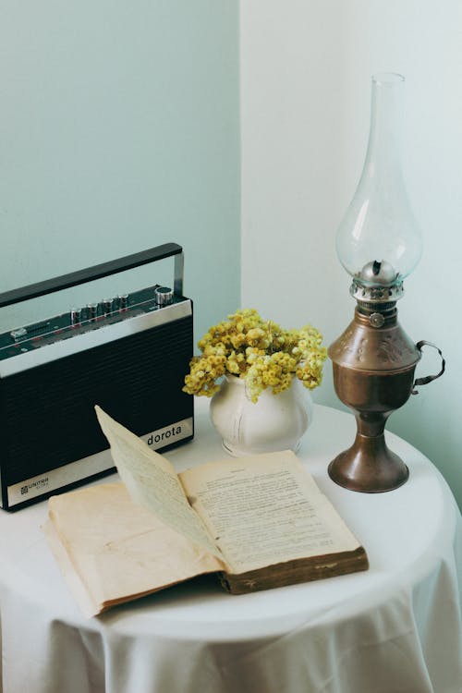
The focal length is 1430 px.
How far into the scene is the white ceramic vase at column 260, row 418, counting from the camera (cm)? Roughly is fine.
About 142 centimeters from the camera.

How far into the scene is the open book at column 194, row 527, counting from the camera (cm)? Roughly is fine.
About 125 centimeters from the camera.

How far into the scene is the copper lamp base at column 371, row 395, counting from the camera (cm)? Roughly is fine.
About 136 centimeters from the camera.

How far into the scene is the oil lamp at column 377, row 295, counting from the camera (cm)? Roughly is fine.
About 134 centimeters from the camera.

